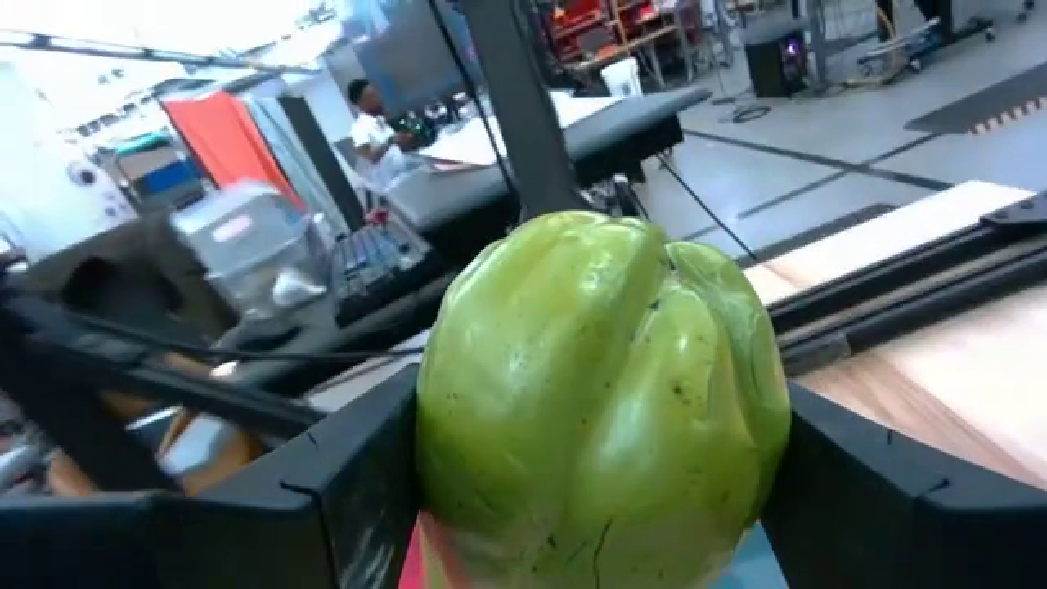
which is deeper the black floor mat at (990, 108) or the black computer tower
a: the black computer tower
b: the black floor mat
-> a
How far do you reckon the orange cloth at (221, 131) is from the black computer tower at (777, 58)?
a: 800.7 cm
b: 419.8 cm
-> b
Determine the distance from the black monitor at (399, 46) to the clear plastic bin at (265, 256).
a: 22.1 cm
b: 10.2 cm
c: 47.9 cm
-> c
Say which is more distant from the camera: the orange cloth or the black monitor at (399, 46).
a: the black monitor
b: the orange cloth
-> b
